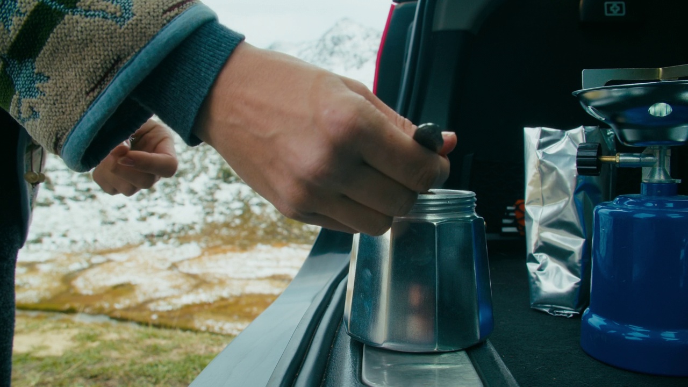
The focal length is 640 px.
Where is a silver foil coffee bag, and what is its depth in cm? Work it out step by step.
Pixel: (561, 216)
Edges: (557, 314), (565, 131)
Apparent size = √((565 - 557)² + (314 - 131)²) = 183 px
Actual size ≈ 16.2 cm
Distance from the camera = focal length · actual size / apparent size = 640 · 16.2 / 183 = 56.7 cm
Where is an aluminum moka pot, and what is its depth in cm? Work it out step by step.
Pixel: (422, 279)
Edges: (378, 346), (474, 195)
Apparent size = √((474 - 378)² + (346 - 195)²) = 179 px
Actual size ≈ 12.5 cm
Distance from the camera = focal length · actual size / apparent size = 640 · 12.5 / 179 = 44.7 cm
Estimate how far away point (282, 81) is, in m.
0.330
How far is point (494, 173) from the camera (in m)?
0.739
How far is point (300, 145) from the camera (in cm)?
32.0
